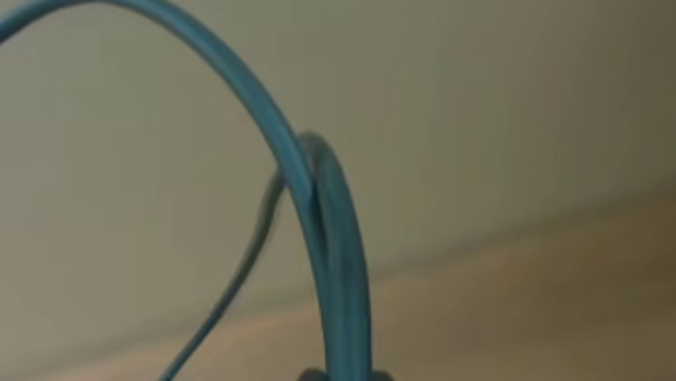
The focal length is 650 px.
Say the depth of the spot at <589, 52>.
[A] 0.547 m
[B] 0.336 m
A
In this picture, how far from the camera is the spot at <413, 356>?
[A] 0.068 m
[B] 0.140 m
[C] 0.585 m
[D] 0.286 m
C
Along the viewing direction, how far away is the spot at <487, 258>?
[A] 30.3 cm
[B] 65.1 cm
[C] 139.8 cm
B
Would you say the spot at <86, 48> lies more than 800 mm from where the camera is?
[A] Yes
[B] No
B
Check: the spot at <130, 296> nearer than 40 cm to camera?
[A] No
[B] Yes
A
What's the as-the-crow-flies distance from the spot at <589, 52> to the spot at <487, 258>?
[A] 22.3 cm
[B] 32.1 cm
A
